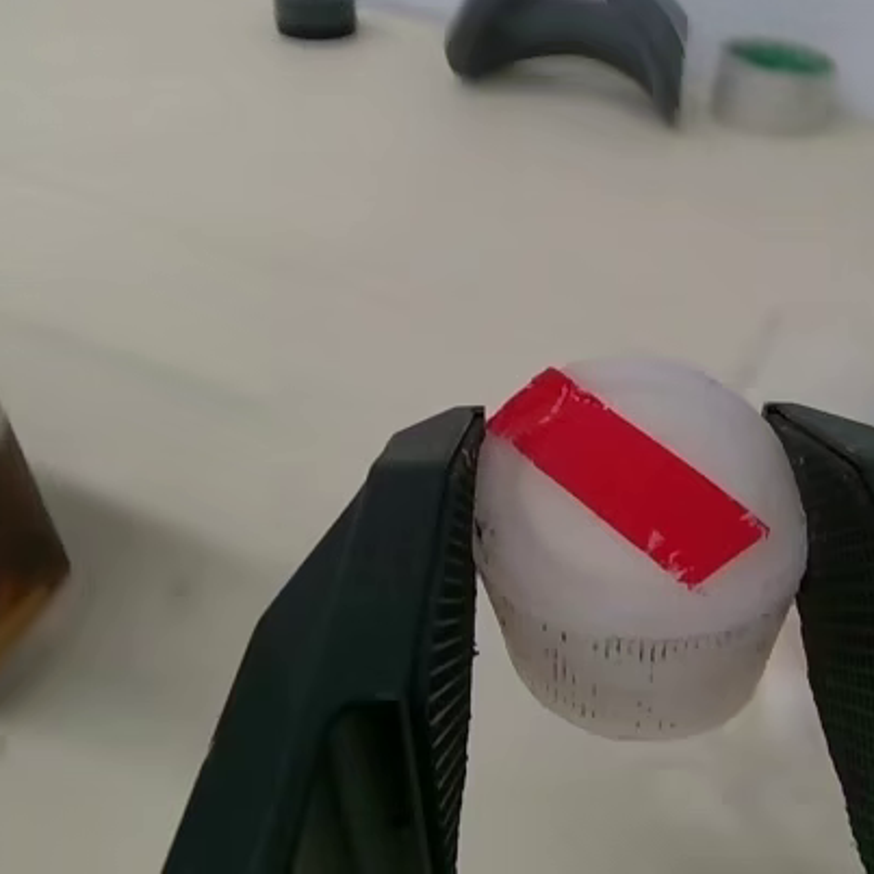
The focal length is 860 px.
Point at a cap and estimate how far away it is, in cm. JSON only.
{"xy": [636, 536], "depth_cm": 7.8}
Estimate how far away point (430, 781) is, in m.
0.06
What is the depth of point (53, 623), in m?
0.24
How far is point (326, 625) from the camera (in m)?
0.06
